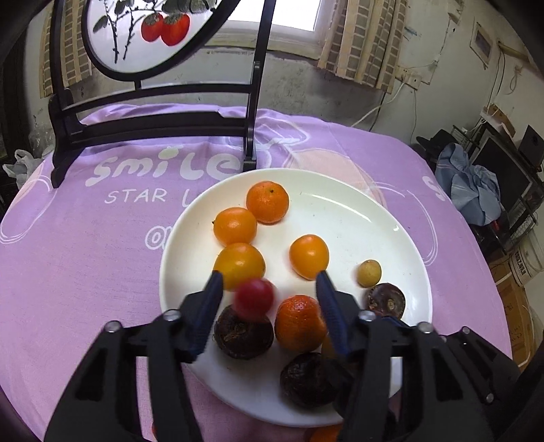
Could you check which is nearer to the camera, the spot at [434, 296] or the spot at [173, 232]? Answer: The spot at [173, 232].
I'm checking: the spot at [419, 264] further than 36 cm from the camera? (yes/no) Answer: No.
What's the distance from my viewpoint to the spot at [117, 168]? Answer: 24.1 cm.
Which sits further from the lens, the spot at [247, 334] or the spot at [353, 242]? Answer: The spot at [353, 242].
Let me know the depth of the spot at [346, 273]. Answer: 19.6 cm.
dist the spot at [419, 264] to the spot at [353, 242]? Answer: 8.3 cm.
